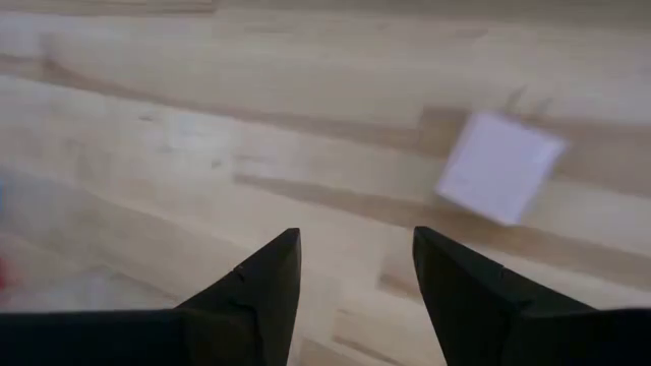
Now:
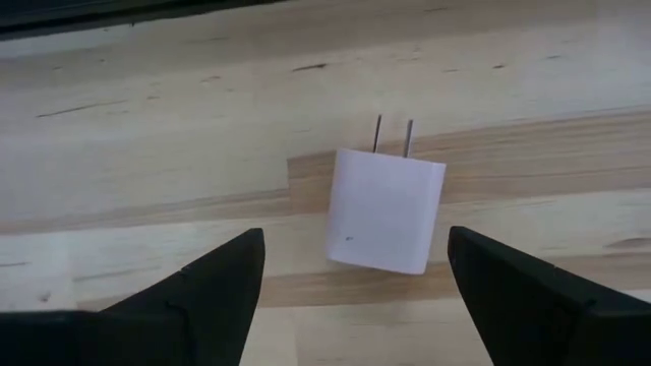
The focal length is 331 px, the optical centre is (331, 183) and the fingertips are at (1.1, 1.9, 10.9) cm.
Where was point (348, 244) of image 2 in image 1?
[457, 187]
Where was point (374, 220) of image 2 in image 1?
[487, 173]
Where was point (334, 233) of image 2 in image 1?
[447, 176]
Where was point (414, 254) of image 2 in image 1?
[511, 209]
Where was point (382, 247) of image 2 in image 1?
[486, 196]
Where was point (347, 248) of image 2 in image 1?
[455, 190]
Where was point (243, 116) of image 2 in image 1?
[399, 62]
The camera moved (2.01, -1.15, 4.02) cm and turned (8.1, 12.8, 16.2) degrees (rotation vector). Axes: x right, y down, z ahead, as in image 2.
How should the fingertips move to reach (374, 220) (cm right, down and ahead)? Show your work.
Same point in image 1: (487, 173)
Lens distortion: small
Without the rotation = (487, 173) rotated by (-8.1, -12.8, -16.2) degrees = (403, 188)
Shift in y = 188 - 220 = -32 px
Pixels from centre = 188 - 183 = 5 px
Depth = (focal length * move down - pixels from centre * move ahead) / shift = (331 * (-1.15) - 5 * 4.02) / (-32) = (-380.65 - 20.1) / (-32) = -400.75 / (-32) = 12.5 cm
Right of the camera = (x - centre x) * depth / focal length = (374 - 331) * 12.5 / 331 = 1.6 cm
Down from the camera = (y - centre y) * depth / focal length = (220 - 183) * 12.5 / 331 = 1.4 cm
From the fingertips = (right, down, depth) - fingertips = (1.6, 1.4, 12.5) - (1.1, 1.9, 10.9) = (0.5, -0.5, 1.6) cm
Between the fingers? no
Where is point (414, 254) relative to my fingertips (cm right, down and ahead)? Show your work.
Same point in image 1: (511, 209)
Lens distortion: small
Without the rotation = (511, 209) rotated by (-8.1, -12.8, -16.2) degrees = (433, 214)
Shift in y = 214 - 254 = -40 px
Pixels from centre = 214 - 183 = 31 px
Depth = (focal length * move down - pixels from centre * move ahead) / shift = (331 * (-1.15) - 31 * 4.02) / (-40) = (-380.65 - 124.62) / (-40) = -505.27 / (-40) = 12.6 cm
Right of the camera = (x - centre x) * depth / focal length = (414 - 331) * 12.6 / 331 = 3.2 cm
Down from the camera = (y - centre y) * depth / focal length = (254 - 183) * 12.6 / 331 = 2.7 cm
From the fingertips = (right, down, depth) - fingertips = (3.2, 2.7, 12.6) - (1.1, 1.9, 10.9) = (2.1, 0.8, 1.7) cm
Between the fingers? maybe
